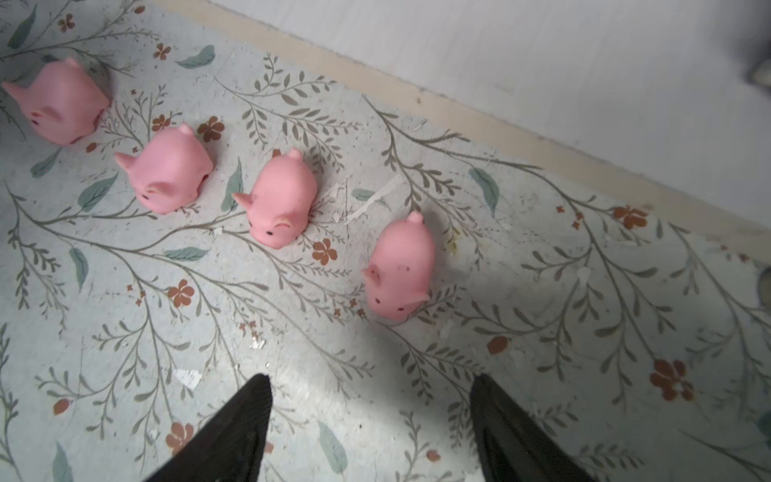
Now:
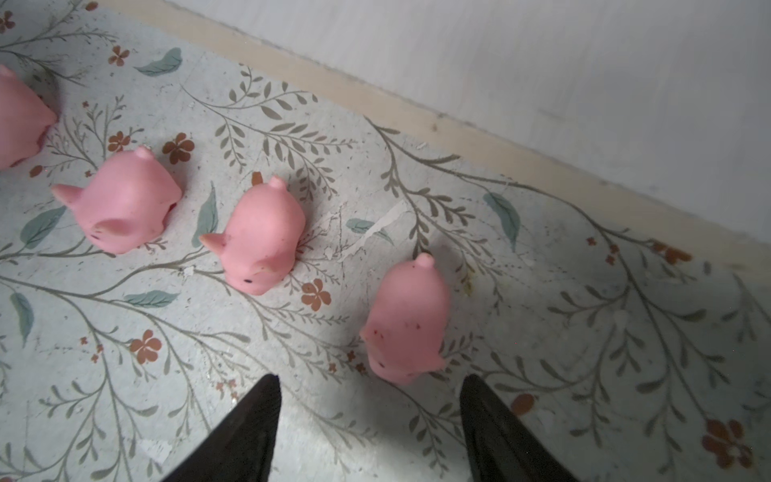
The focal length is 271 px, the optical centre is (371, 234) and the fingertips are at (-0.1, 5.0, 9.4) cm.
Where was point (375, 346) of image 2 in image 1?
[372, 285]
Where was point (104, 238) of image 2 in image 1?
[152, 198]
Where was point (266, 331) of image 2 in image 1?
[282, 282]
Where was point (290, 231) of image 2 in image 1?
[304, 193]
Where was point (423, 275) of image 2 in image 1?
[414, 228]
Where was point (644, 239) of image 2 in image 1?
[606, 208]
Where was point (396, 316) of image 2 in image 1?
[390, 260]
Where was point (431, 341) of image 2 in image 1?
[418, 280]
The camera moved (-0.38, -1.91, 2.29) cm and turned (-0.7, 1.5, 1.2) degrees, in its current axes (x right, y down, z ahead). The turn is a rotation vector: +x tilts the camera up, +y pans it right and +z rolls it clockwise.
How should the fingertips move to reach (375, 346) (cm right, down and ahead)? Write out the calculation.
Same point in image 1: (372, 285)
Lens distortion: small
Without the rotation = (372, 285) rotated by (0.7, -1.5, -1.2) degrees = (366, 282)
Disparity in y = 282 − 346 = -64 px
Pixels from centre = 282 − 234 = 48 px
Depth = (focal length × move down − pixels from centre × move ahead) / disparity = (271 × (-1.91) − 48 × 2.29) / (-64) = (-517.61 − 109.92) / (-64) = -627.53 / (-64) = 9.8 cm
Right of the camera ≈ 0.1 cm
Down from the camera ≈ 3.8 cm
From the fingertips = (right, down, depth) − fingertips = (0.1, 3.8, 9.8) − (-0.1, 5.0, 9.4) = (0.2, -1.2, 0.4) cm
Between the fingers? maybe
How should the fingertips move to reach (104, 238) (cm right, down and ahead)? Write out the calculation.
Same point in image 1: (152, 198)
Lens distortion: small
Without the rotation = (152, 198) rotated by (0.7, -1.5, -1.2) degrees = (139, 199)
Disparity in y = 199 − 238 = -39 px
Pixels from centre = 199 − 234 = -35 px
Depth = (focal length × move down − pixels from centre × move ahead) / disparity = (271 × (-1.91) − (-35) × 2.29) / (-39) = (-517.61 − (-80.15)) / (-39) = -437.46 / (-39) = 11.2 cm
Right of the camera = (x − centre x) × depth / focal length = (104 − 371) × 11.2 / 271 = -11.0 cm
Down from the camera = (y − centre y) × depth / focal length = (238 − 234) × 11.2 / 271 = 0.2 cm
From the fingertips = (right, down, depth) − fingertips = (-11.0, 0.2, 11.2) − (-0.1, 5.0, 9.4) = (-10.9, -4.8, 1.8) cm
Between the fingers? no
